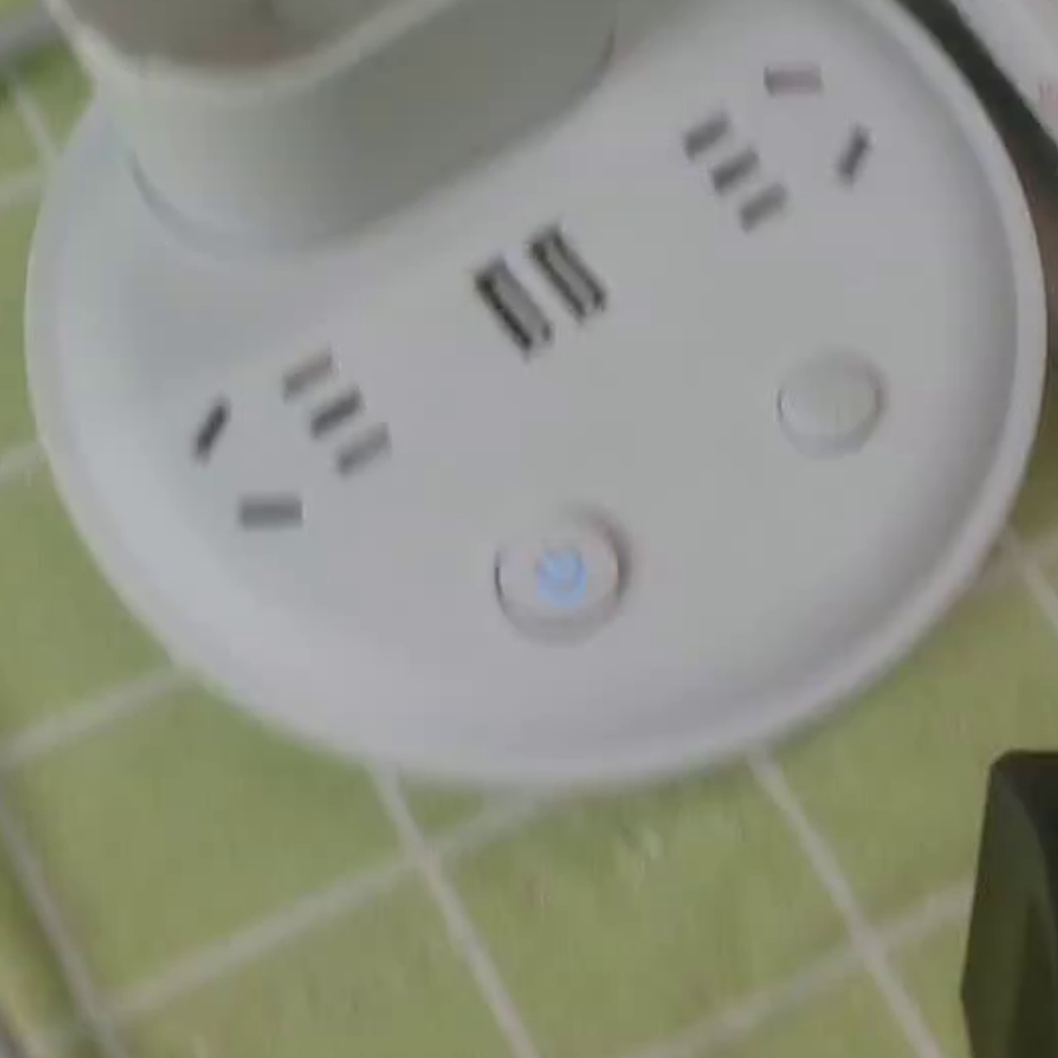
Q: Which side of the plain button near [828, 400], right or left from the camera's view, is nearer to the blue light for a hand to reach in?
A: left
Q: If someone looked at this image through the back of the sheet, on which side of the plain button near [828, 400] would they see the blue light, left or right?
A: right
